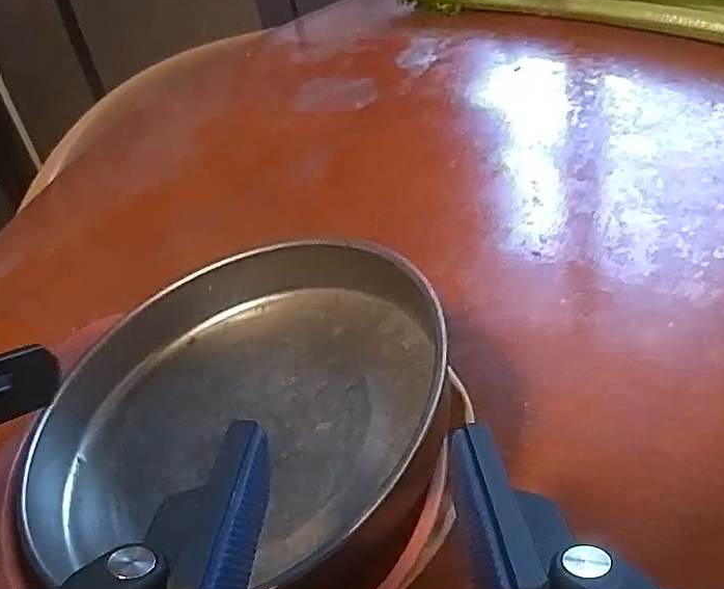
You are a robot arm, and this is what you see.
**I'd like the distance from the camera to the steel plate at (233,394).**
Its depth is about 19.7 centimeters.

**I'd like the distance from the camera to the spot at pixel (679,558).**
Its depth is about 15.9 centimeters.

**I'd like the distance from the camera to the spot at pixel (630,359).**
Its depth is about 21.6 centimeters.

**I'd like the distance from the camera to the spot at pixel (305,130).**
Its depth is about 38.7 centimeters.

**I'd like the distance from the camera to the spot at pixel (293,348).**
Its depth is about 20.5 centimeters.

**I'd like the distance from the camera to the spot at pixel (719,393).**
Its depth is about 19.6 centimeters.

